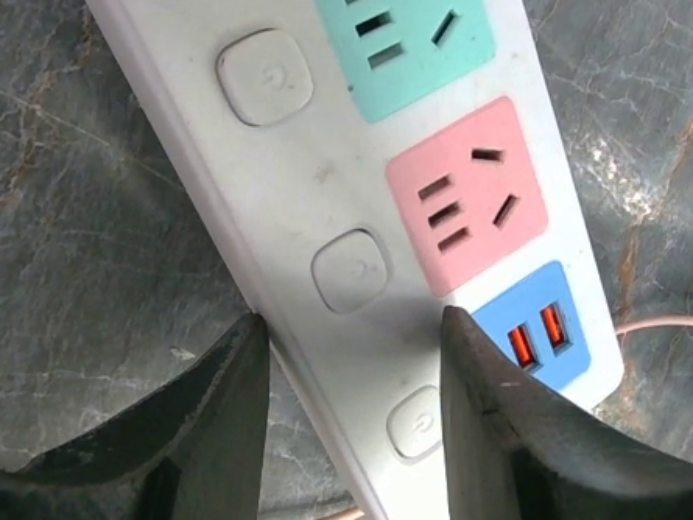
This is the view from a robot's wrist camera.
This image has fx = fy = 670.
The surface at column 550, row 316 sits 16.1 cm from the camera.
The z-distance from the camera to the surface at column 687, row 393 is 24.8 cm.
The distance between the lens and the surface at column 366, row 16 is 12.2 cm.
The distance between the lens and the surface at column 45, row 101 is 13.2 cm.
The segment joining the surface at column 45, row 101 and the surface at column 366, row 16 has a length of 6.5 cm.
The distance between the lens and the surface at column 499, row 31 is 13.4 cm.
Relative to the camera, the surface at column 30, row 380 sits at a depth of 14.4 cm.
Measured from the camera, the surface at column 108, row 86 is 13.6 cm away.
